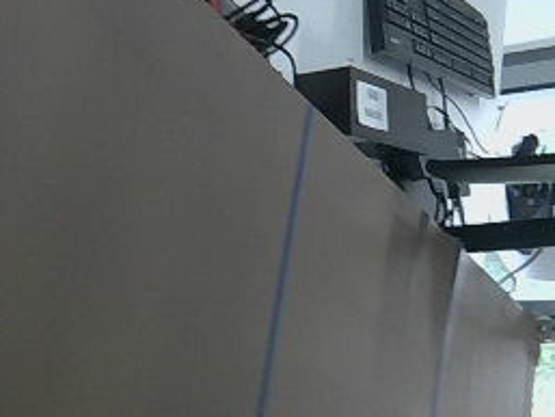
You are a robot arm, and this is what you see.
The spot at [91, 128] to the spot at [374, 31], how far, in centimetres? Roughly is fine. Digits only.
70
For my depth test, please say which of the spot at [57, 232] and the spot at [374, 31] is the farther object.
spot at [374, 31]
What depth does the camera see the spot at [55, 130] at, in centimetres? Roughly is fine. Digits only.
66
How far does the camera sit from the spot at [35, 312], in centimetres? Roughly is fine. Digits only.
63
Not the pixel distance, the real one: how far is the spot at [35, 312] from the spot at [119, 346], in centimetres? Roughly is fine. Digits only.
9
